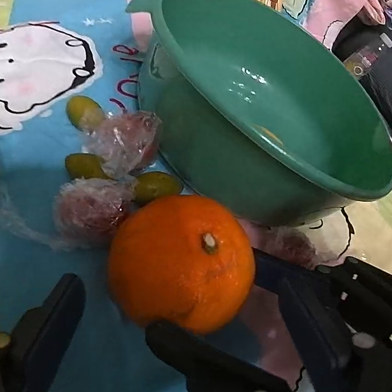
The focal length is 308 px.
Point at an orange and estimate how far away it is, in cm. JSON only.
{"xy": [180, 262], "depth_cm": 10.9}
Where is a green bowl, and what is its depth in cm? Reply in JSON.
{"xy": [285, 111], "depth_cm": 28.6}
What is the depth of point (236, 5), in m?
0.232
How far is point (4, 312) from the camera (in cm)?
10.7
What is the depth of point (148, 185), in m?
0.161
